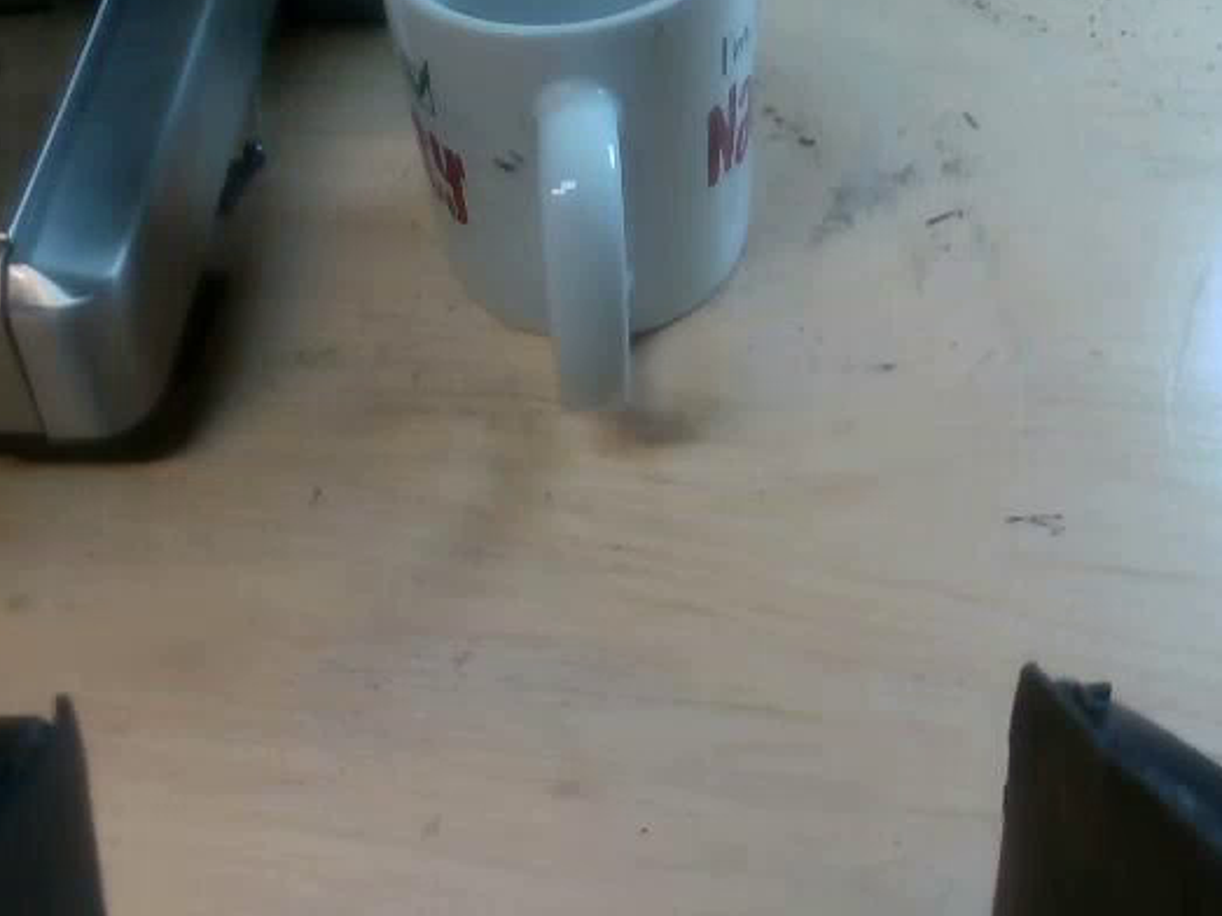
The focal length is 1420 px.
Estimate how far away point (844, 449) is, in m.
0.332
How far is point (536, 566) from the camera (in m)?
0.324
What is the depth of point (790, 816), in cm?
28.5
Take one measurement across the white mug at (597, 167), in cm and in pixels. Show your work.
Actual span: about 7.6 cm
Edge pixels: (426, 167), (751, 167)
Span in pixels = 751 - 426 = 325 px
